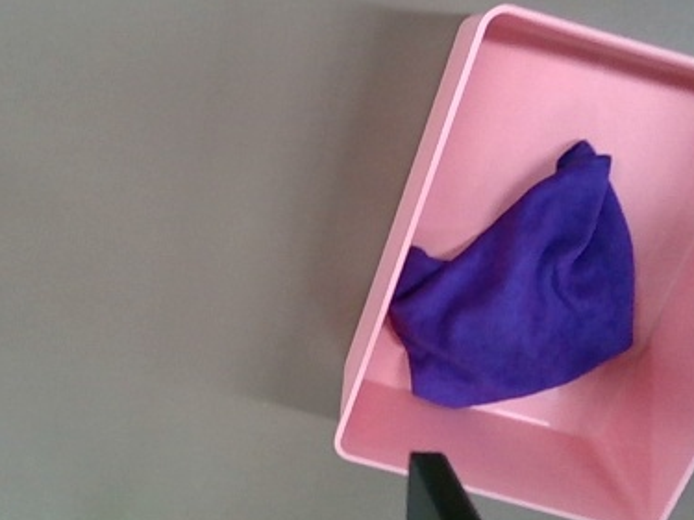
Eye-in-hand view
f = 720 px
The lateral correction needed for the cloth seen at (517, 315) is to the right.
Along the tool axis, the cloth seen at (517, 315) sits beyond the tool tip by 14.6 in.
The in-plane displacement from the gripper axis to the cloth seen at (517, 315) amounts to 8.5 in to the right and 2.6 in down.
